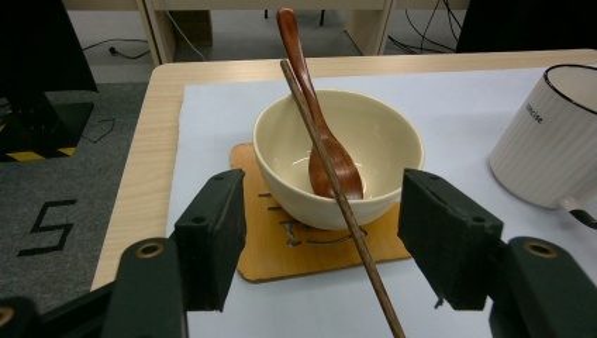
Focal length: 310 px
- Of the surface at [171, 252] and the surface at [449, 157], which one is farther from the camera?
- The surface at [449, 157]
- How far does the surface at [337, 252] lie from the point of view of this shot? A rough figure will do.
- About 226 mm
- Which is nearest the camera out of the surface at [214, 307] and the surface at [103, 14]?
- The surface at [214, 307]
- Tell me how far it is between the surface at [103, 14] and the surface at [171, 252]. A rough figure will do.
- About 2694 mm
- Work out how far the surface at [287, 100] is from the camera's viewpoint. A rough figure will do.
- About 248 mm
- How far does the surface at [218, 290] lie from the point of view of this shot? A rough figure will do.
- About 75 mm
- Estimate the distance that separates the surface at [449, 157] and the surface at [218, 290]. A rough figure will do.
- About 298 mm
